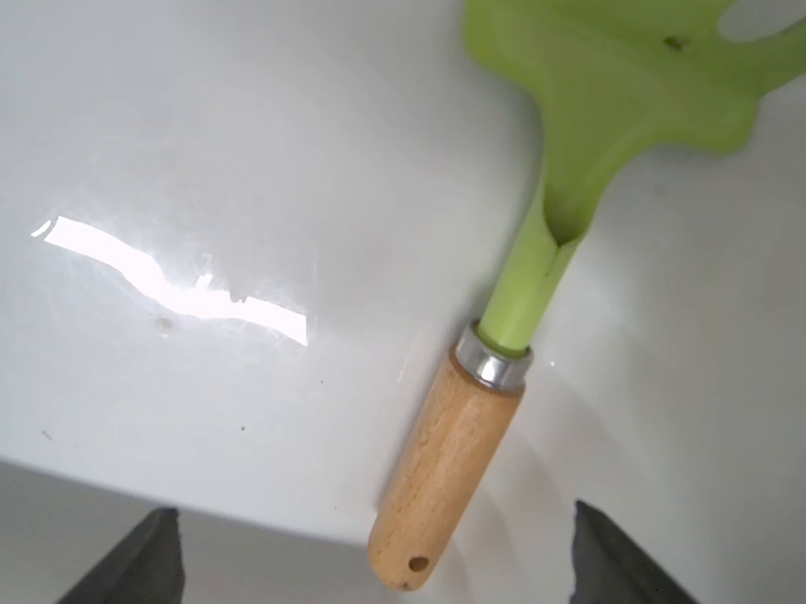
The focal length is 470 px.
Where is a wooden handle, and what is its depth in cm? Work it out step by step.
Location: (463, 423)
Opposite edges: (400, 459), (473, 494)
Size in the image = √((473 − 400)² + (494 − 459)²) = 81 px
Real size ≈ 2.3 cm
Depth = focal length × real size / size in the image = 470 × 2.3 / 81 = 13.3 cm
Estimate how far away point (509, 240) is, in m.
0.124
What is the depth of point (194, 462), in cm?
15.0
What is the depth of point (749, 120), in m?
0.109
